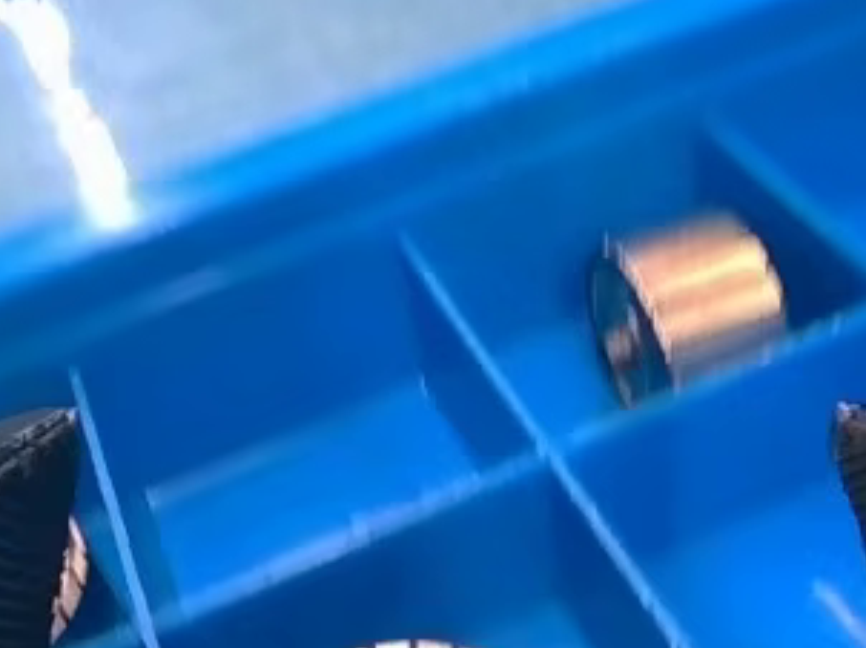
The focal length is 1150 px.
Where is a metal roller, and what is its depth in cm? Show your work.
Pixel: (683, 296)
Edges: (597, 332), (766, 261)
Apparent span = √((766 − 597)² + (332 − 261)²) = 183 px
Physical span ≈ 2.9 cm
Depth = focal length × physical span / apparent span = 1150 × 2.9 / 183 = 18.2 cm
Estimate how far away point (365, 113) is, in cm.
17.7
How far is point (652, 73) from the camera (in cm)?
18.3
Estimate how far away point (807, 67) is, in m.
0.193
